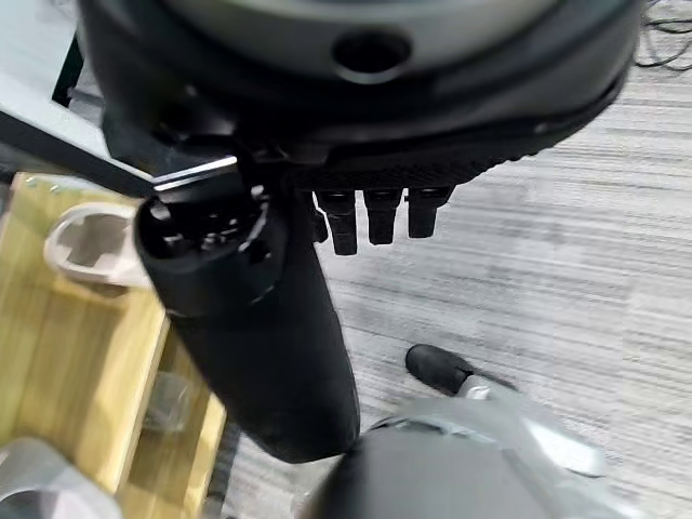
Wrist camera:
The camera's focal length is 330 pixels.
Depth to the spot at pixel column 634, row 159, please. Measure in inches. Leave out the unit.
21.1

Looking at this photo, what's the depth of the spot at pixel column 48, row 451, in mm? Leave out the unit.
408

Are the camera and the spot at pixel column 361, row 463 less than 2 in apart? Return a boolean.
False

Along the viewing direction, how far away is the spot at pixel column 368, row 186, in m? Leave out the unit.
0.073

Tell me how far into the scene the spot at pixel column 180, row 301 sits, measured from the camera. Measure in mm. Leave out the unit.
62

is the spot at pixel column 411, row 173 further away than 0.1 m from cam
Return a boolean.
False

